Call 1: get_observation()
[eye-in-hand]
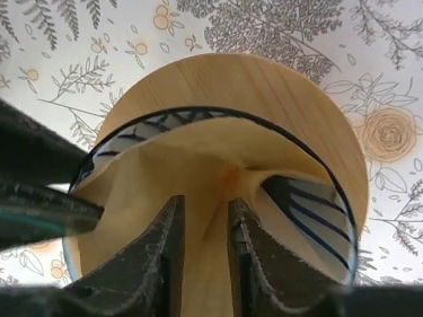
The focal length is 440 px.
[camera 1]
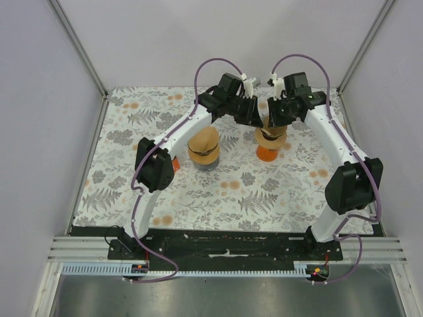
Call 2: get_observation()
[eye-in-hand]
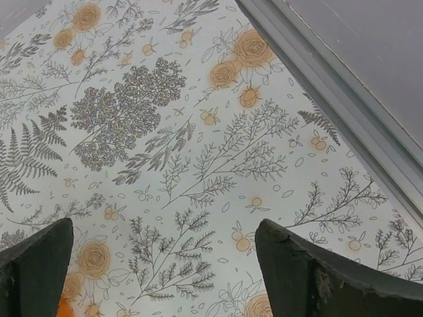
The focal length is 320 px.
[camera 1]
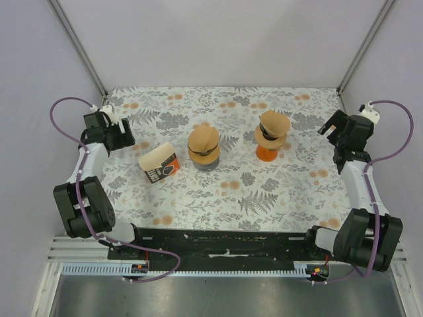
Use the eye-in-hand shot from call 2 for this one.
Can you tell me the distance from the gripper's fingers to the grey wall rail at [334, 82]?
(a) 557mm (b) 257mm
b
